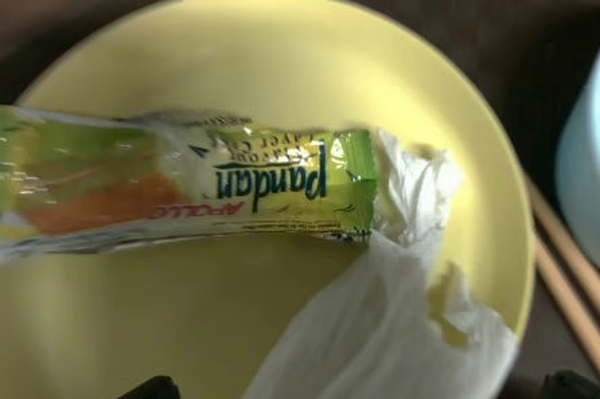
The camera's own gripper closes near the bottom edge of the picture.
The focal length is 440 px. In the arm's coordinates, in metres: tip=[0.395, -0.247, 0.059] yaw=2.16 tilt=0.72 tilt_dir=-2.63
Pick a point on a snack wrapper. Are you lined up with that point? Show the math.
Snack wrapper: pixel (168, 195)
Spot straight below the gripper: (347, 389)
Gap right in the image ~ -0.062 m
Gap up in the image ~ 0.063 m
Image right, in the arm's axes = (cos(yaw), sin(yaw)) = (cos(2.16), sin(2.16)) = (-0.556, 0.831)
Image up, in the arm's axes = (-sin(yaw), cos(yaw)) = (-0.831, -0.556)
Move = gap right * image right + gap up * image up = -0.062 * (-0.556, 0.831) + 0.063 * (-0.831, -0.556) = (-0.018, -0.087) m
Target = tip + move = (0.395, -0.247) + (-0.018, -0.087) = (0.377, -0.334) m
Distance to move = sqrt((-0.018)**2 + (-0.087)**2) = 0.089 m
Lined up (within 0.02 m)? 0.089 >= 0.02, so no
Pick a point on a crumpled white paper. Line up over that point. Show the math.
Crumpled white paper: pixel (382, 337)
Spot straight below the gripper: (347, 389)
Gap right in the image ~ 0.011 m
Gap up in the image ~ 0.014 m
Image right, in the arm's axes = (cos(yaw), sin(yaw)) = (cos(2.16), sin(2.16)) = (-0.556, 0.831)
Image up, in the arm's axes = (-sin(yaw), cos(yaw)) = (-0.831, -0.556)
Move = gap right * image right + gap up * image up = 0.011 * (-0.556, 0.831) + 0.014 * (-0.831, -0.556) = (-0.018, 0.001) m
Target = tip + move = (0.395, -0.247) + (-0.018, 0.001) = (0.377, -0.246) m
Distance to move = sqrt((-0.018)**2 + 0.001**2) = 0.018 m
Lined up before the move (within 0.02 m)? 0.018 < 0.02, so yes
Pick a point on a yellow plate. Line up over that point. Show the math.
Yellow plate: pixel (236, 296)
Spot straight below the gripper: (347, 389)
Gap right in the image ~ -0.039 m
Gap up in the image ~ 0.030 m
Image right, in the arm's axes = (cos(yaw), sin(yaw)) = (cos(2.16), sin(2.16)) = (-0.556, 0.831)
Image up, in the arm's axes = (-sin(yaw), cos(yaw)) = (-0.831, -0.556)
Move = gap right * image right + gap up * image up = -0.039 * (-0.556, 0.831) + 0.030 * (-0.831, -0.556) = (-0.003, -0.049) m
Target = tip + move = (0.395, -0.247) + (-0.003, -0.049) = (0.392, -0.296) m
Distance to move = sqrt((-0.003)**2 + (-0.049)**2) = 0.049 m
Lined up before the move (within 0.02 m)? 0.049 >= 0.02, so no
